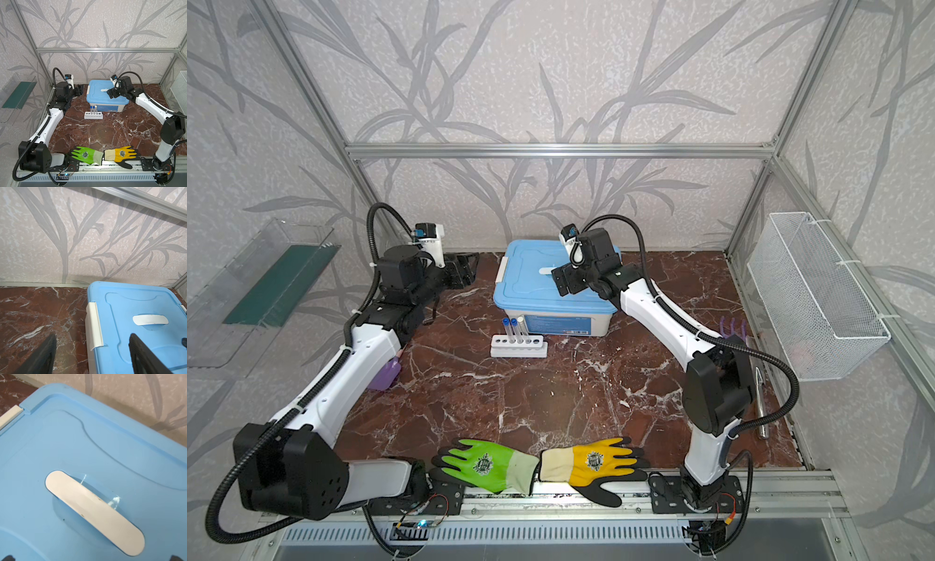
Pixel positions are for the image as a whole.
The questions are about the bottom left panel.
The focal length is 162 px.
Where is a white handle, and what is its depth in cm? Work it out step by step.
Position in the image: (93, 511)
Opposite edges: (50, 473), (142, 550)
Size in pixels = √((142 − 50)² + (550 − 473)²) = 120 px
Actual size ≈ 11.6 cm
Depth = focal length × actual size ÷ size in pixels = 162 × 11.6 ÷ 120 = 15.7 cm
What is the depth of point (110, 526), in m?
0.151
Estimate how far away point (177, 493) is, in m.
0.167
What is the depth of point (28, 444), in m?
0.200
